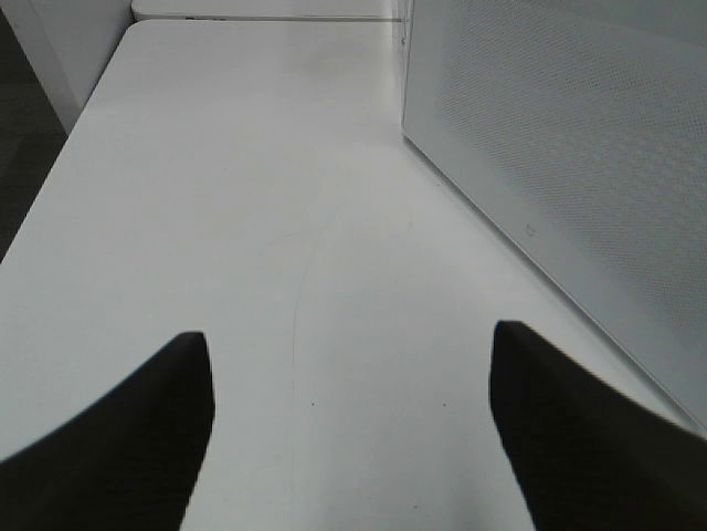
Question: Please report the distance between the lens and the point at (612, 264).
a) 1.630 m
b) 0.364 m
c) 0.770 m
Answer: b)

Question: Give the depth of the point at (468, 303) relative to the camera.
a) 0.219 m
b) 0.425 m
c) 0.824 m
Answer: b)

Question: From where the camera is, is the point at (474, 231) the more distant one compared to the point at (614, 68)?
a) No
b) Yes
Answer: b)

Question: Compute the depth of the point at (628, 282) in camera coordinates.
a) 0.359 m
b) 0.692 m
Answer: a)

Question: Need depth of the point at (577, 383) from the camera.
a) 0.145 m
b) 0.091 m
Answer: b)

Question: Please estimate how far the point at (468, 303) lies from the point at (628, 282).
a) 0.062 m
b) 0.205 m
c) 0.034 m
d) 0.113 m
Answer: d)

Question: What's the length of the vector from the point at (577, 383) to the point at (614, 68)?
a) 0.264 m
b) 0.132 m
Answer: a)

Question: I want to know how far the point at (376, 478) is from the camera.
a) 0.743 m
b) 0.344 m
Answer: b)

